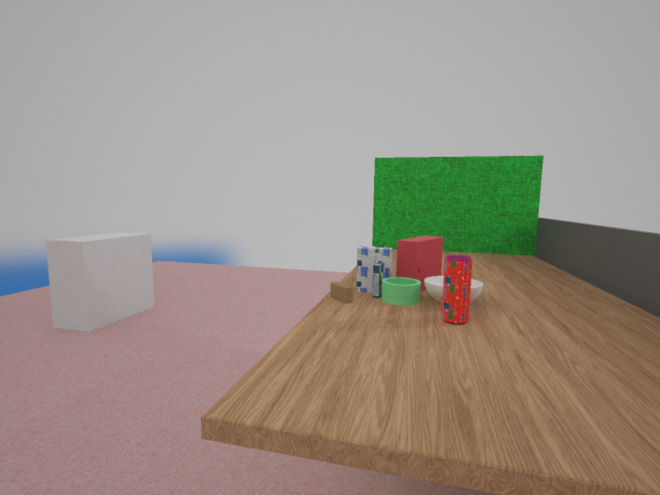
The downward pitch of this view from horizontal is 7 deg.
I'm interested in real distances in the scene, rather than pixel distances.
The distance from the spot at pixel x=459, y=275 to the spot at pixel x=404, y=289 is 16.9 cm.
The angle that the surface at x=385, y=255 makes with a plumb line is 0 deg.
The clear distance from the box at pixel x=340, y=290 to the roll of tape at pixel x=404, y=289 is 7.8 cm.
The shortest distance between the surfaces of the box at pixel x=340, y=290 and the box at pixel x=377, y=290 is 7.2 cm.
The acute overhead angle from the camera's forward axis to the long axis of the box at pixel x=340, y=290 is 32 deg.
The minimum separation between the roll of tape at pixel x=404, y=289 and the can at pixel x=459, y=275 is 10.4 cm.
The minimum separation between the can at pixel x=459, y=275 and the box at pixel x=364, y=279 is 21.3 cm.
